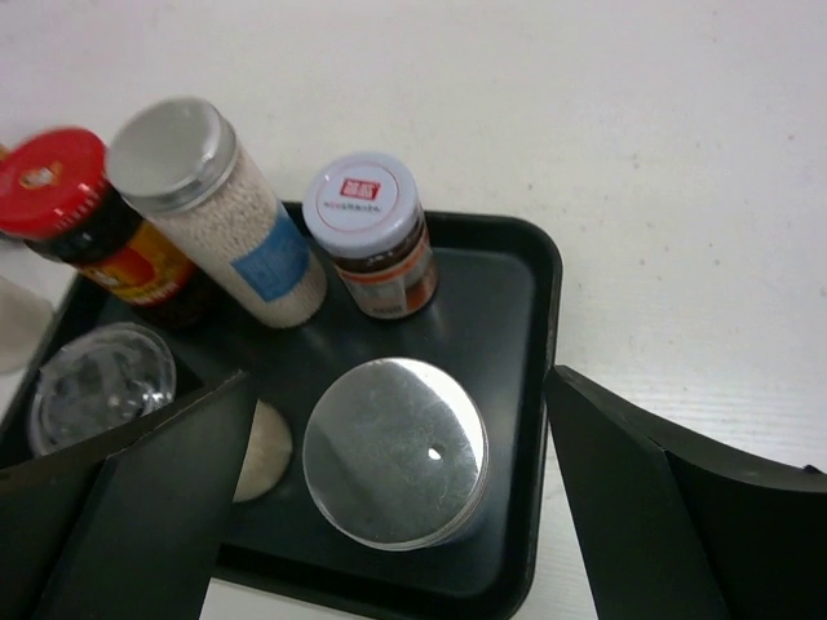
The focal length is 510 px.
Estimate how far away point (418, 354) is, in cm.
32.6
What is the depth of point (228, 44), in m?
0.490
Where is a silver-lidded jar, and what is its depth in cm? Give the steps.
Location: (394, 452)
Edge pixels: (396, 358), (396, 550)
Span in pixels = 550 - 358 = 192 px
Actual span ≈ 5.8 cm
Depth = focal length × actual span / span in pixels = 510 × 5.8 / 192 = 15.4 cm
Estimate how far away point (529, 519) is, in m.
0.260
